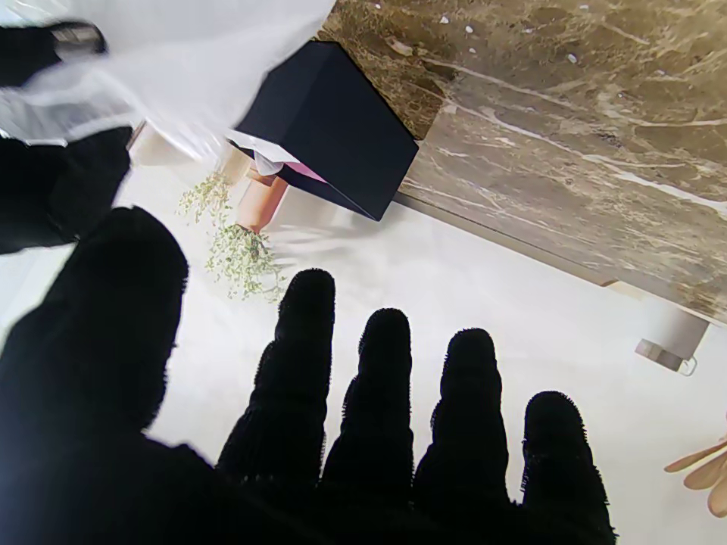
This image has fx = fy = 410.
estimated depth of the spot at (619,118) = 20.3 cm
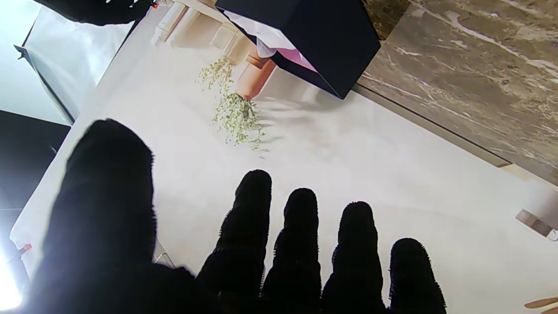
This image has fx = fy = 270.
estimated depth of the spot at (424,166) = 52.6 cm
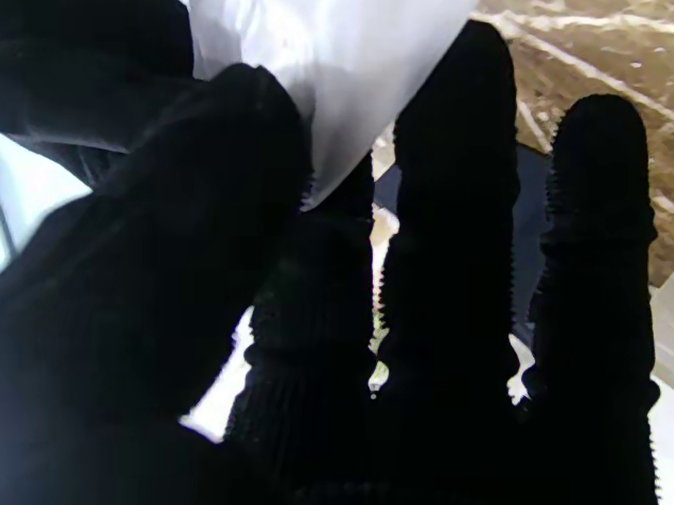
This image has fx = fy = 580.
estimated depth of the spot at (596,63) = 18.6 cm
